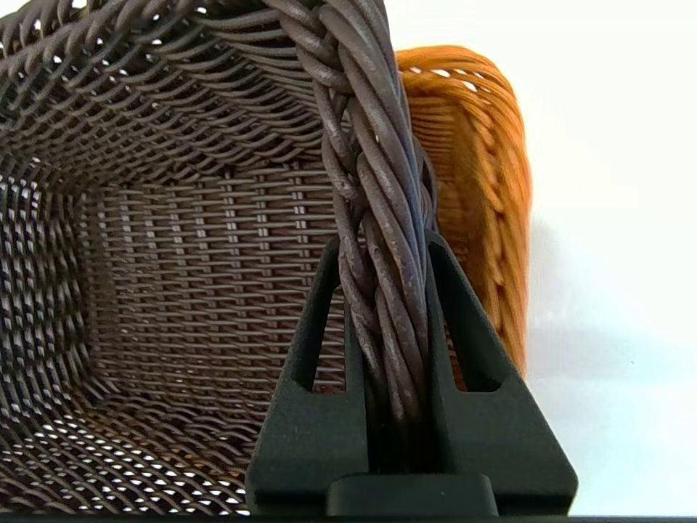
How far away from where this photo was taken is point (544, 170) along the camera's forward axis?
0.921 feet

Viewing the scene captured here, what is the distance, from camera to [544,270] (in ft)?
0.939

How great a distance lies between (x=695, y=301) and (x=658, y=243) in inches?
1.46

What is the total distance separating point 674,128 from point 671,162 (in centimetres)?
1.8

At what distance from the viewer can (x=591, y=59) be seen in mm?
269

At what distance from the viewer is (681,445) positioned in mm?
274

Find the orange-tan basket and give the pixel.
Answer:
[474,182]

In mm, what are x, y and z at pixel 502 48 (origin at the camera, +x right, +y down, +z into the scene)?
(90, -124, 280)

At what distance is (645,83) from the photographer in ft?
0.865

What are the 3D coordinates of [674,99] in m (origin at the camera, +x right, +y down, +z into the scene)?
(0.174, -0.087, 0.261)

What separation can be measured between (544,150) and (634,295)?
0.318 feet

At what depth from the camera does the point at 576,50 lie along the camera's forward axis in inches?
10.64

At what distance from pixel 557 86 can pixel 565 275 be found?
10.8 centimetres

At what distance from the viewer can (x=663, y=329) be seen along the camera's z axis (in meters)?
0.272

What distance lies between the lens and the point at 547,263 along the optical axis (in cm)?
28.5
